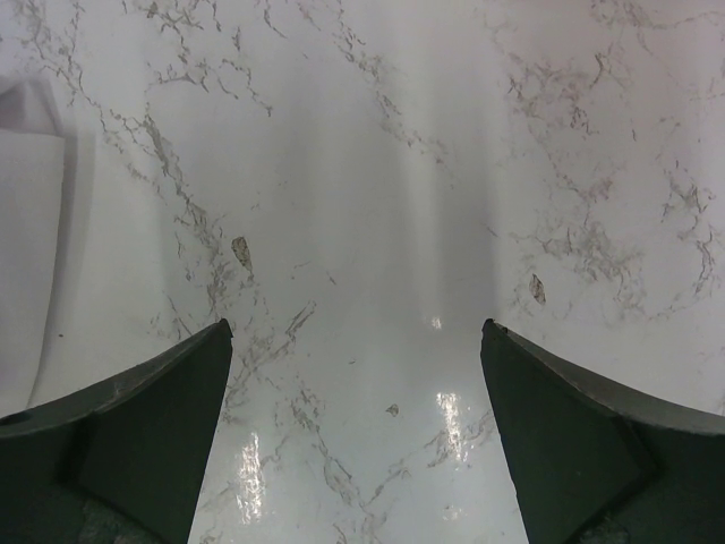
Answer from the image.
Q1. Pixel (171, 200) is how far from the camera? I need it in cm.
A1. 19.5 cm.

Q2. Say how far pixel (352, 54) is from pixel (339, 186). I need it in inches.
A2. 2.2 in.

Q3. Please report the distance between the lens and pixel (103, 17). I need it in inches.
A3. 7.6 in.

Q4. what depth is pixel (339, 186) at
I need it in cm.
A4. 19.0 cm.

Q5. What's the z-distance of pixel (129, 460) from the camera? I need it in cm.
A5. 8.4 cm.

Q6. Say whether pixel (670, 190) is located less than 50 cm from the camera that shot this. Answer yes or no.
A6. Yes.

